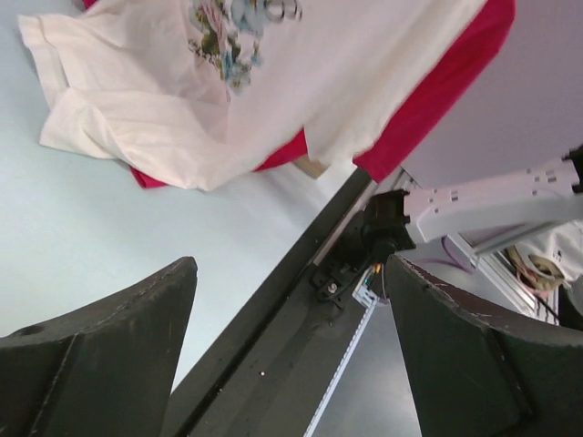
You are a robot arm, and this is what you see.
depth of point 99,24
approx. 54.6 centimetres

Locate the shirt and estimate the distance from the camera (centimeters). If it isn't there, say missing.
228,91, 46.0 centimetres

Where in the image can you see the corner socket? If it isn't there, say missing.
missing

